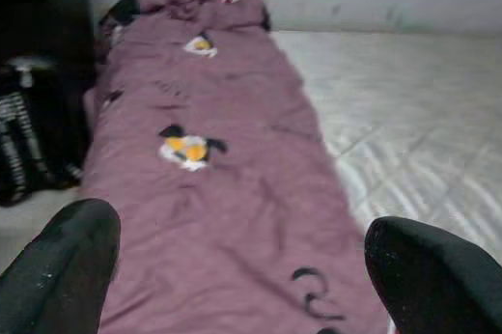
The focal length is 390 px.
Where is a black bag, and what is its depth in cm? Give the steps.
Position in the image: (29, 131)
Endpoints: (18, 68), (33, 192)
Apparent size = sqrt((33 - 18)^2 + (192 - 68)^2) = 125 px
Actual size: about 36.0 cm
Distance = focal length * actual size / apparent size = 390 * 36.0 / 125 = 112.3 cm
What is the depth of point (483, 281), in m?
0.064
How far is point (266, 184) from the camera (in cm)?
62.1
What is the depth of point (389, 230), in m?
0.091
